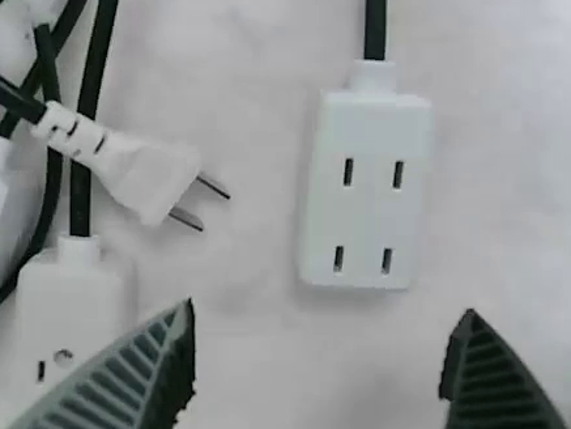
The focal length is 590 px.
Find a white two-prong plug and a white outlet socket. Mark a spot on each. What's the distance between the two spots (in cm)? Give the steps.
White two-prong plug: pixel (140, 171), depth: about 14.8 cm
White outlet socket: pixel (366, 191), depth: about 15.3 cm
Offset in the image plane: about 5.8 cm
Depth offset = 15.3 - 14.8 = 0.5 cm
Total distance = sqrt(offset in the image plane^2 + depth offset^2) = sqrt(5.8^2 + 0.5^2) = 5.8 cm
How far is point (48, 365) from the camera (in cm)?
16.0
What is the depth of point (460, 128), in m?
0.16
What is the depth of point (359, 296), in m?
0.17
